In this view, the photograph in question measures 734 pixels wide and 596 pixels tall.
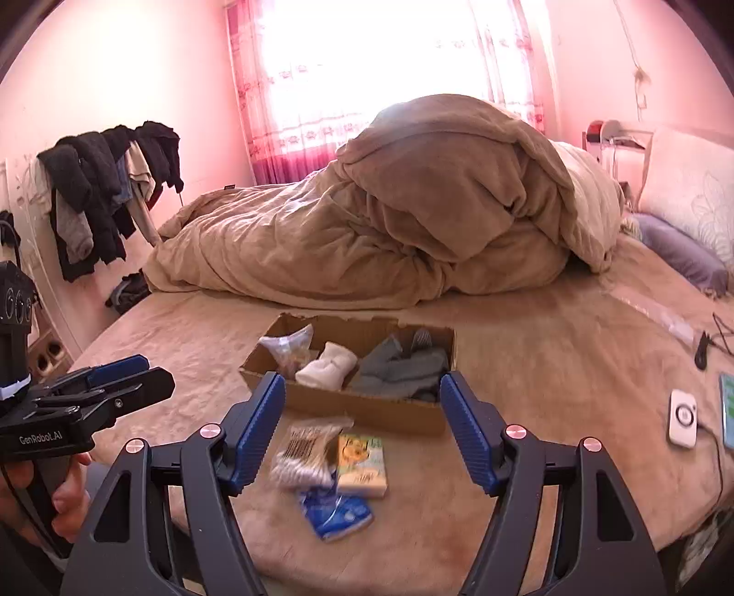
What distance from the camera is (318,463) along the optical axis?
0.773 feet

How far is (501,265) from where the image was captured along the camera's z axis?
48.7 cm

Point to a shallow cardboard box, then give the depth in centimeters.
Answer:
(367,413), 28.5 centimeters

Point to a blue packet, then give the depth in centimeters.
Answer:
[335,511], 21.1 centimeters

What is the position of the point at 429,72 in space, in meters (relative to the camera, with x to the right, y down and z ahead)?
(0.620, -2.136, 1.951)

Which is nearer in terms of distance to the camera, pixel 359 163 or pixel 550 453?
pixel 550 453

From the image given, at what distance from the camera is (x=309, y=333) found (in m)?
0.38

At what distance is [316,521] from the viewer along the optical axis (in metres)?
0.20

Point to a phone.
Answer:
[727,408]

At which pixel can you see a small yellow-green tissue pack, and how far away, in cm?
(360, 466), 23.6 cm

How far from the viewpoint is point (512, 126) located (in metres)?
0.30

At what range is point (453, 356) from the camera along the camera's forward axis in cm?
30.5

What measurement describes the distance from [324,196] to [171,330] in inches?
18.26

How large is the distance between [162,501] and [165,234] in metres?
1.00

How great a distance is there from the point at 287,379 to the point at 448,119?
397 mm

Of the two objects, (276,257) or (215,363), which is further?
(276,257)

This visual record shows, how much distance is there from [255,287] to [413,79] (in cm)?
258.9

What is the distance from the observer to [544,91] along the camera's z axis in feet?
5.67

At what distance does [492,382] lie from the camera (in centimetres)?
33.2

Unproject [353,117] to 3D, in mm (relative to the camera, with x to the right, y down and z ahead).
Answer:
(-90, -1770, 2316)

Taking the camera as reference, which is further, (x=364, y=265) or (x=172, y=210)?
(x=172, y=210)
